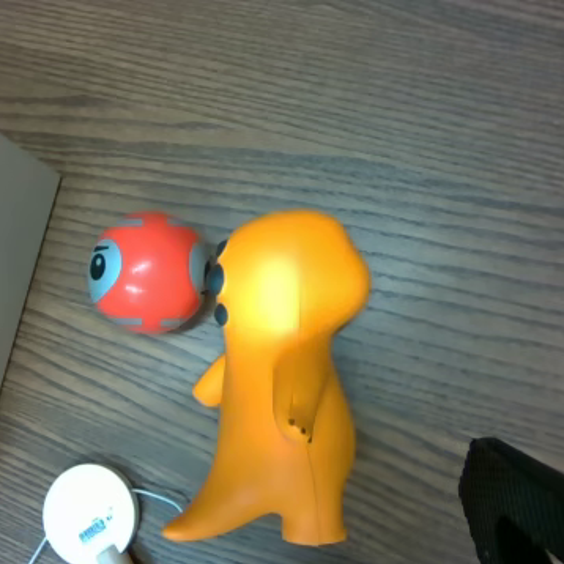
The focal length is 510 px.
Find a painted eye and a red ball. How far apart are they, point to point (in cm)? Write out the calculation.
Painted eye: at (107, 259), depth: about 22.8 cm
Red ball: at (148, 257), depth: about 22.6 cm
Gap in the image plane: about 1.9 cm
Depth gap = 22.8 - 22.6 = 0.2 cm
Distance = sqrt(gap in the image plane^2 + depth gap^2) = sqrt(1.9^2 + 0.2^2) = 1.9 cm
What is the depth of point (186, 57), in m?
0.295
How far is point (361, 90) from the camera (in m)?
0.275
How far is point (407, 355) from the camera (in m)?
0.254
